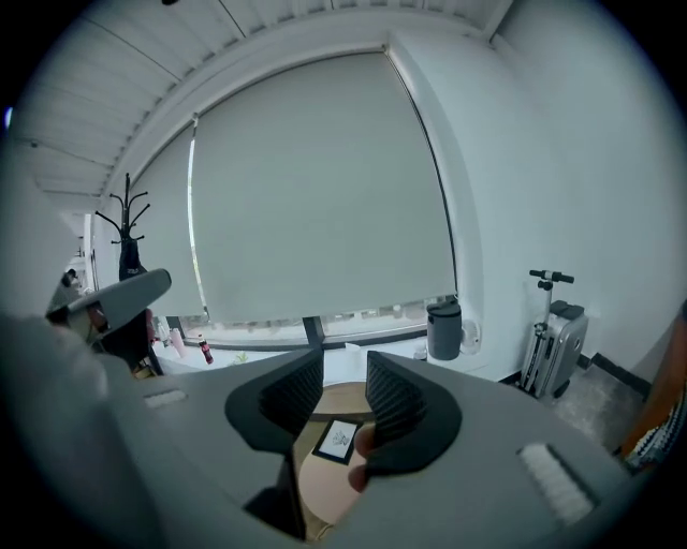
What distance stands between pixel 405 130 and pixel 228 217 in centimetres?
122.0

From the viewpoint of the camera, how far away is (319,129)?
0.768 meters

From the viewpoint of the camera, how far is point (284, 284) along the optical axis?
3.017ft

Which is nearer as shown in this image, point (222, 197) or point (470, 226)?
point (470, 226)

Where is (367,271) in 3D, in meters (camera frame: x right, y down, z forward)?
(0.131, -0.004, 0.858)

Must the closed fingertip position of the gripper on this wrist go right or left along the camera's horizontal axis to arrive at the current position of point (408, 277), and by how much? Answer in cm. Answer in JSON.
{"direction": "right", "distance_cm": 36.0}

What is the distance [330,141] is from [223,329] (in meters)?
1.754

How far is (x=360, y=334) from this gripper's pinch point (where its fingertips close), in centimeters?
108.6

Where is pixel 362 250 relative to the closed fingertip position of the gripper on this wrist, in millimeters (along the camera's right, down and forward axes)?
(107, -170, 738)

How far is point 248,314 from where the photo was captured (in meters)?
0.985

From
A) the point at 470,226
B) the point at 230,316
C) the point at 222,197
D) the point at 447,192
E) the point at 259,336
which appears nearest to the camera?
the point at 470,226

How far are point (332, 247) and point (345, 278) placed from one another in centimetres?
18.2

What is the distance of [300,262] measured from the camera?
89.0 centimetres

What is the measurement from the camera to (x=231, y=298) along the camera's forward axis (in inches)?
38.81

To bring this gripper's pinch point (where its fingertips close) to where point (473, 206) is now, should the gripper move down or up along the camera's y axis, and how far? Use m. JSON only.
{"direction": "up", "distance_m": 0.349}

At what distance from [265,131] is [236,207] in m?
0.545

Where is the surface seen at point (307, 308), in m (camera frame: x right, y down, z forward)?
(-0.210, 0.211, 0.925)

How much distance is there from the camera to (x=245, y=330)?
125.4 cm

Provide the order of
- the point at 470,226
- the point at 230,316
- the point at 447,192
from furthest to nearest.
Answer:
the point at 230,316 > the point at 447,192 > the point at 470,226

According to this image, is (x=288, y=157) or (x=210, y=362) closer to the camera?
(x=288, y=157)

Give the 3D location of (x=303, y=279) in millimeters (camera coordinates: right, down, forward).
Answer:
(-227, 39, 902)

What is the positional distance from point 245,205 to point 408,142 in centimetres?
104.2

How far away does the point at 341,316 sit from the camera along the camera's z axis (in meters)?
1.160

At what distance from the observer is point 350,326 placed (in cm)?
115.9

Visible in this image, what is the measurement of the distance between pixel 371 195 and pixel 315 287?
0.592 metres

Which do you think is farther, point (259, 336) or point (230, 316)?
point (259, 336)

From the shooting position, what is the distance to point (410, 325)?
1.085 m
